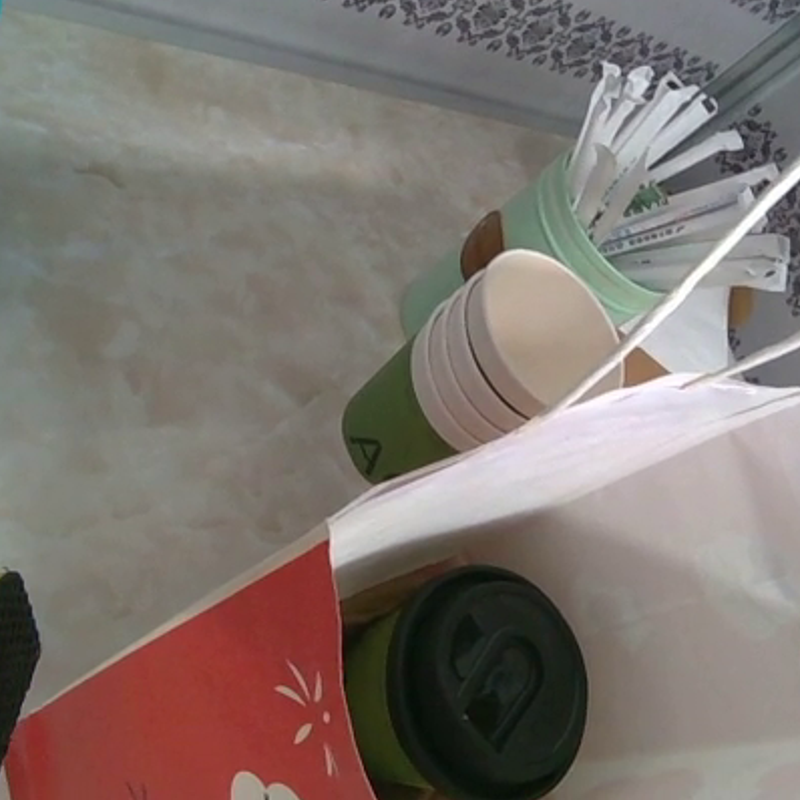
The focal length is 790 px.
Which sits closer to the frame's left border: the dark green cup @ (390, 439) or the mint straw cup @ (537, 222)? the dark green cup
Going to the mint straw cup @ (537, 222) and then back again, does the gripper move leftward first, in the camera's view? no
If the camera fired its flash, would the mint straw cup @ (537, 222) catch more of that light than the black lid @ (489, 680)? no
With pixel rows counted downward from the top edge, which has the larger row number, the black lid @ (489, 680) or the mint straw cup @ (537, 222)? the black lid
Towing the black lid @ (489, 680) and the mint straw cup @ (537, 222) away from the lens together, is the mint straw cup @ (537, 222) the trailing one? no
